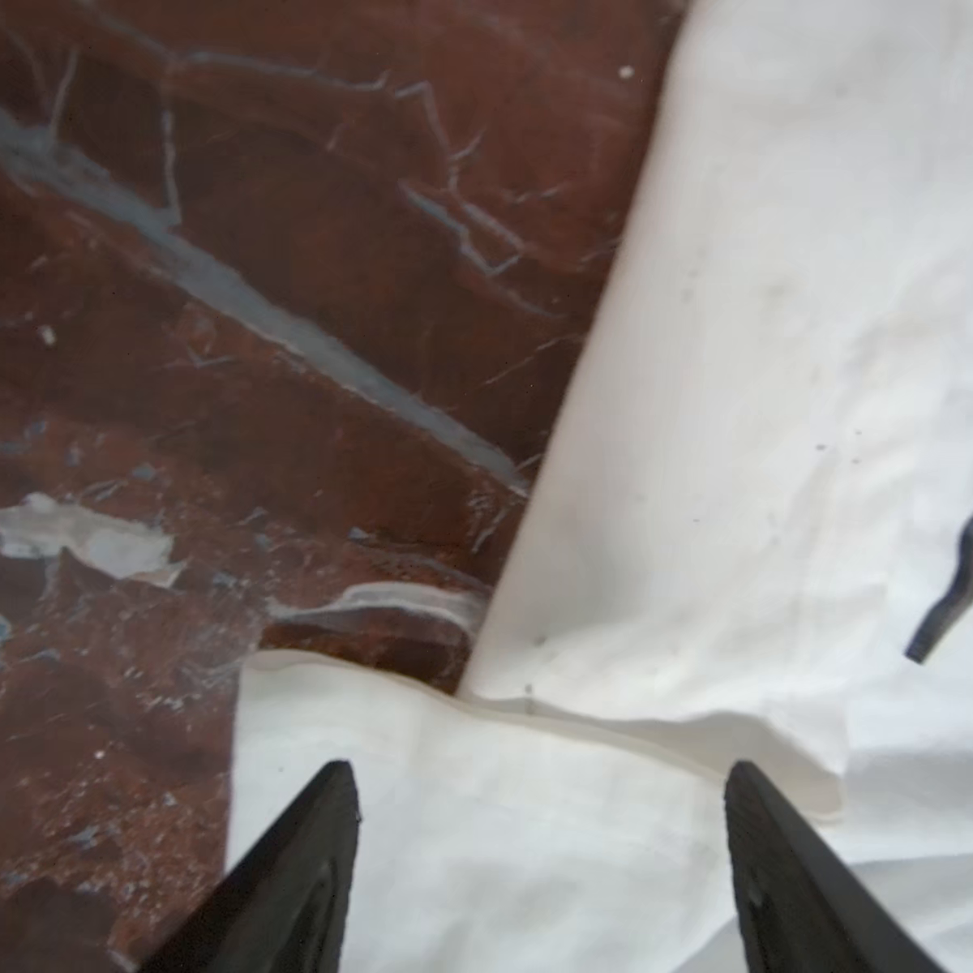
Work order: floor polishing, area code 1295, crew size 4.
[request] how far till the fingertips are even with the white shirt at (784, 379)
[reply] approx. 5.5 cm
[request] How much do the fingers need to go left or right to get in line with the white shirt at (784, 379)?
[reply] right 5.4 cm
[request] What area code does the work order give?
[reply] The work order gives area code 1295.
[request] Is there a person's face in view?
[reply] No, there isn't.
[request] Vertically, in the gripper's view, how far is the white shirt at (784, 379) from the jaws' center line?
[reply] up 5.3 cm
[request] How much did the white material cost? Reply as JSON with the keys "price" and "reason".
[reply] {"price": null, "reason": "The photo can't show what the material cost."}
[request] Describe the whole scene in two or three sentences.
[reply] White, slightly marked fabric or sheet-like material lies in overlapping pieces over a dark reddish-brown, marble-like surface with grey and white veins. Two dark gripper fingers reach in from the bottom edge. Part of another thin dark object shows at the right edge.
